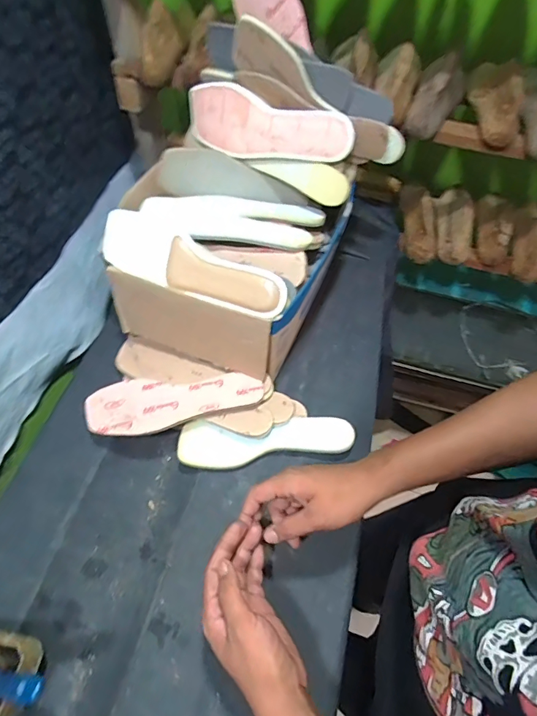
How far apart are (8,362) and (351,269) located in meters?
0.669

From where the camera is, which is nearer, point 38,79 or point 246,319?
point 246,319

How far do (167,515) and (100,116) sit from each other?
781mm

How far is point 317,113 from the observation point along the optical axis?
571 mm

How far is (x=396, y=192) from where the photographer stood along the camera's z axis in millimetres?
923

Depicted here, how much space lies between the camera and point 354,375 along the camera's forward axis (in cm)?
69.0

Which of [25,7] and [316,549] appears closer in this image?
[316,549]

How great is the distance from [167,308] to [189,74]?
38.5 centimetres

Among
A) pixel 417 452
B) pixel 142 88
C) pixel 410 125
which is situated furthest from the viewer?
pixel 142 88

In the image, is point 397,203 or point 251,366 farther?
point 397,203

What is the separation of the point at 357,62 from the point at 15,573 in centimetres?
84.8

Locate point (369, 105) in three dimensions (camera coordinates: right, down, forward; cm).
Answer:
(14.3, -35.7, 59.4)

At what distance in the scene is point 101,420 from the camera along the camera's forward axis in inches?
22.08

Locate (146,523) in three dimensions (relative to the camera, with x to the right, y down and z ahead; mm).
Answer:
(-167, 227, 574)

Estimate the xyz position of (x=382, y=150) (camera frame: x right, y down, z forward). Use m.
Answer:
(0.160, -0.293, 0.592)

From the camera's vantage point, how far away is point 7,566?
0.506 metres

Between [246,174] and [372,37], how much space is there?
0.574 m

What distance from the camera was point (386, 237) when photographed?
2.864 ft

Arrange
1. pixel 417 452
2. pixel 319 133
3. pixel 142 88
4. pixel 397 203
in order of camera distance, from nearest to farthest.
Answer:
pixel 417 452 < pixel 319 133 < pixel 142 88 < pixel 397 203

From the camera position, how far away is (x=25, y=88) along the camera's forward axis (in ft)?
2.084

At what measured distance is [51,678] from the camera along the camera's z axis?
1.559 ft

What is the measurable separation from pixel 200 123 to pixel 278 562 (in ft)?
2.065

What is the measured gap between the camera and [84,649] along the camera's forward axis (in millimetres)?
499
